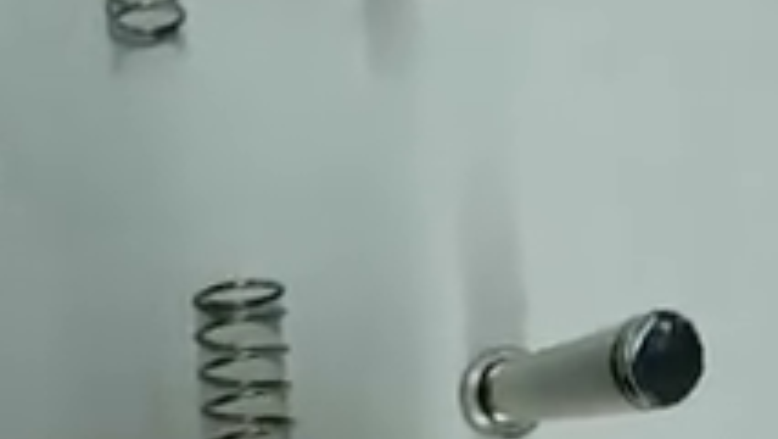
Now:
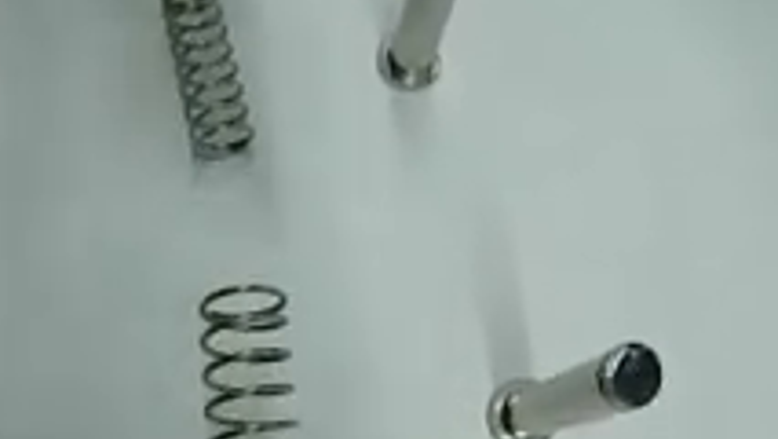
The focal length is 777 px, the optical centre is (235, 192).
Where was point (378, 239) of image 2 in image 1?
[337, 156]
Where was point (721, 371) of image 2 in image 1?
[754, 351]
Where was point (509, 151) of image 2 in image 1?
[509, 60]
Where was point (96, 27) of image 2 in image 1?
out of view
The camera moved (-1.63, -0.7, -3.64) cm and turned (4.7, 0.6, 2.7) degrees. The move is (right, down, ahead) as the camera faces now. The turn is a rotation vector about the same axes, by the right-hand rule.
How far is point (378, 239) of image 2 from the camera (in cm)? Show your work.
Same point in image 1: (337, 156)
Lens distortion: small
Corrected for the turn = (337, 156) rotated by (-4.7, -0.6, -2.7) degrees = (328, 215)
Disparity in x = 328 - 378 = -50 px
Pixels from centre = 328 - 235 = 93 px
Depth = (focal length · move right - pixels from centre · move ahead) / disparity = (777 · (-1.63) - 93 · (-3.64)) / (-50) = (-1266.51 - (-338.52)) / (-50) = -927.99 / (-50) = 18.6 cm
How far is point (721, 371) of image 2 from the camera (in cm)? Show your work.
Same point in image 1: (754, 351)
Lens distortion: too large to triangulate
Depth by eye ≈ 16.9 cm
